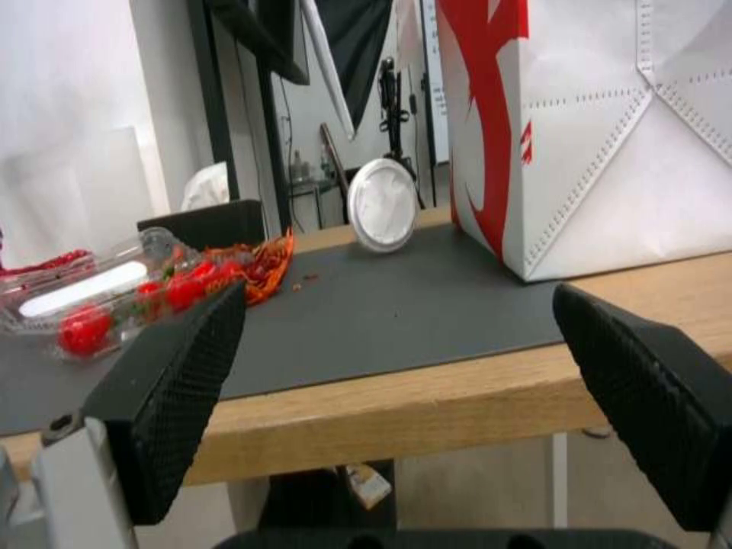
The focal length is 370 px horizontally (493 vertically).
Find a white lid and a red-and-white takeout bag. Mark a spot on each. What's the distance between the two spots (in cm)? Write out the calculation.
White lid: pixel (382, 195), depth ≈ 45.5 cm
Red-and-white takeout bag: pixel (591, 105), depth ≈ 25.5 cm
Offset across the image ≈ 13.8 cm
Depth offset = 45.5 - 25.5 = 20.0 cm
Distance = √(offset across the image² + depth offset²) = √(13.8² + 20.0²) = 24.3 cm
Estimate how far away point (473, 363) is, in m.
0.20
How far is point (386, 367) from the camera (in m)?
0.21
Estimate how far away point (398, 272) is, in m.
0.38
